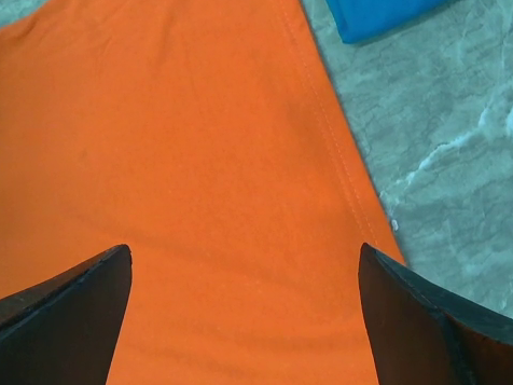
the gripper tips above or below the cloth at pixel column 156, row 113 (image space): below
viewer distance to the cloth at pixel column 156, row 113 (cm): 30.2
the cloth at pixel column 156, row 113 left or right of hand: left
